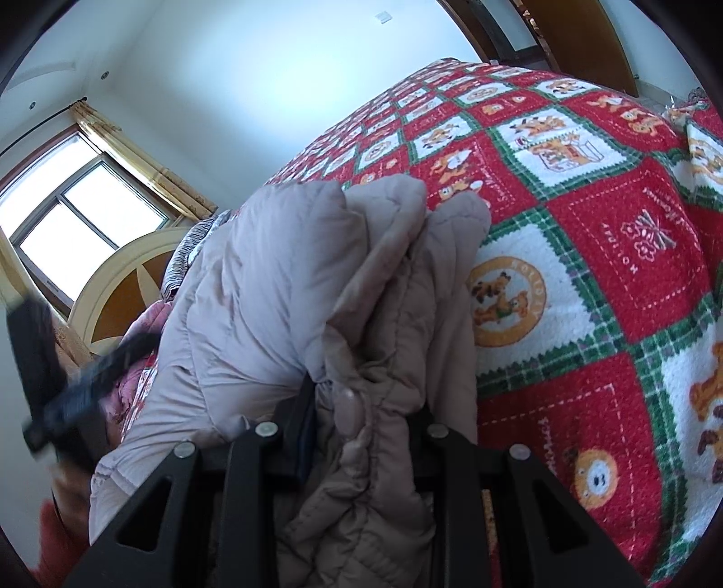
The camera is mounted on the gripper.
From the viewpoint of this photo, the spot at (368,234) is 11.4 centimetres away.
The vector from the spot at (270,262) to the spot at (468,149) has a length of 24.4 centimetres.
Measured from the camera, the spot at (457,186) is 21.5 centimetres away.
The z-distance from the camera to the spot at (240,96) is 160.8 centimetres.
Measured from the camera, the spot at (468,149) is 23.7 centimetres away.
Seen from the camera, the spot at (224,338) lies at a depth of 13.1 centimetres.
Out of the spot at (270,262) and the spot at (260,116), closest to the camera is the spot at (270,262).
